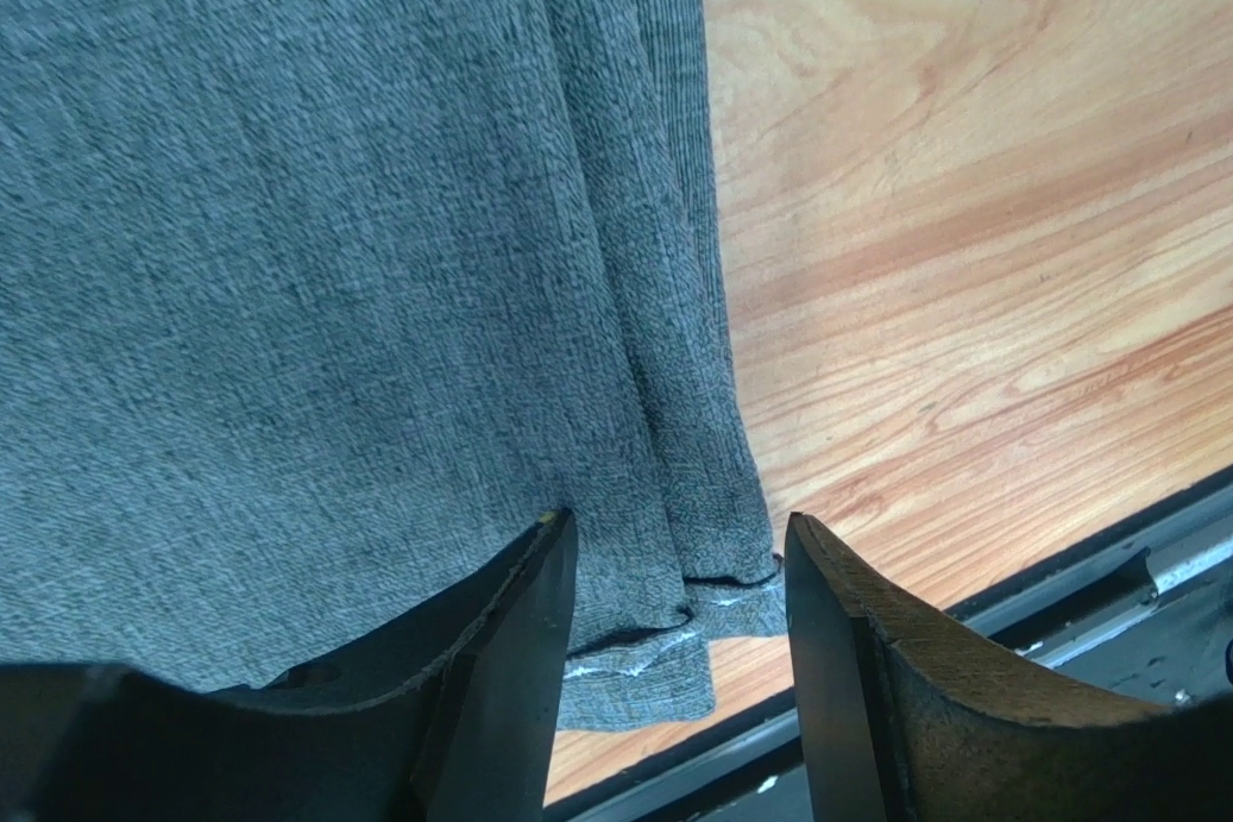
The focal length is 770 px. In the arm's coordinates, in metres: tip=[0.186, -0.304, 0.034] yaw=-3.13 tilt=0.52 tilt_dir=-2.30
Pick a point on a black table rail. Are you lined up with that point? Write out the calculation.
Black table rail: pixel (1162, 537)
Where the gripper would land: (644, 478)
Offset right in the image ≈ 0.198 m
Offset up in the image ≈ -0.073 m
Image right, in the arm's axes = (cos(yaw), sin(yaw)) = (cos(-3.13), sin(-3.13)) = (-1.000, -0.012)
Image up, in the arm's axes = (-sin(yaw), cos(yaw)) = (0.012, -1.000)
Move = offset right × image right + offset up × image up = 0.198 × (-1.000, -0.012) + (-0.073) × (0.012, -1.000) = (-0.199, 0.071) m
New position = tip + move = (0.186, -0.304) + (-0.199, 0.071) = (-0.013, -0.233) m
Length of the move = √((-0.199)² + 0.071²) = 0.211 m
Lined up (within 0.02 m)? 0.211 ≥ 0.02, so no
